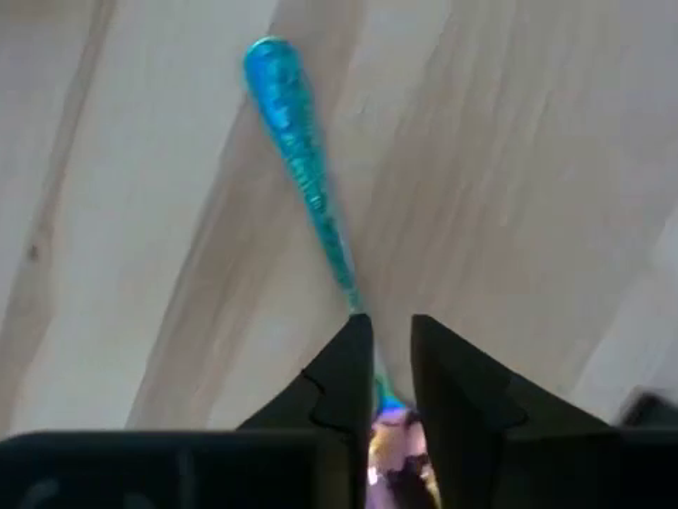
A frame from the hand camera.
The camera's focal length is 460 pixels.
Input: Up-down offset from the TCP line to the teal-handled spoon seen at (300,157), per the wrist camera? Answer in a sentence.
Output: In the wrist view, the vertical jog that puts the tool tip in line with the teal-handled spoon seen at (300,157) is 0.037 metres up.
Input: How far forward of the tool tip is the teal-handled spoon seen at (300,157), along the tool axis? Answer in a sentence.
Output: The forward offset of the teal-handled spoon seen at (300,157) from the gripper's fingertips along the tool axis is 0.044 metres.
Input: In the left-right direction, how far is the teal-handled spoon seen at (300,157) from the fingers? Answer in a sentence.
Output: Compared with the fingertips, the teal-handled spoon seen at (300,157) sits off to the side by 0.026 metres to the left.
